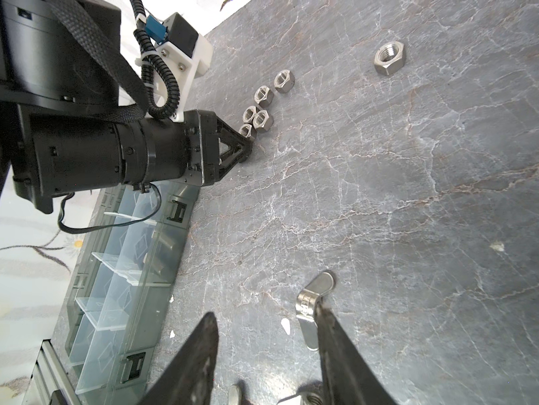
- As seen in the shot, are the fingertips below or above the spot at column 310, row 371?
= above
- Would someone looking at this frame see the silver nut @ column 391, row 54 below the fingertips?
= no
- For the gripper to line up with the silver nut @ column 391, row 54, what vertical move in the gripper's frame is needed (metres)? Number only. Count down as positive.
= -0.100
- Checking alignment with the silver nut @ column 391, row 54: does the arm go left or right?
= right
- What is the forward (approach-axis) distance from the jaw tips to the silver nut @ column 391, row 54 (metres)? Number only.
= 0.184
